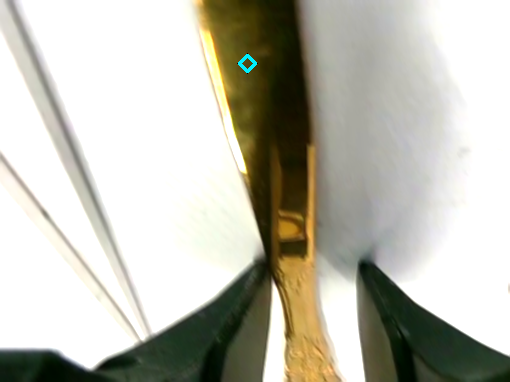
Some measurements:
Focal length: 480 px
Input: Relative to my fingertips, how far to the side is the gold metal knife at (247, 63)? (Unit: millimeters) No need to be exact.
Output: left: 13
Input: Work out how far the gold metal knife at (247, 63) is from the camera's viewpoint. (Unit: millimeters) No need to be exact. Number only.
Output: 94
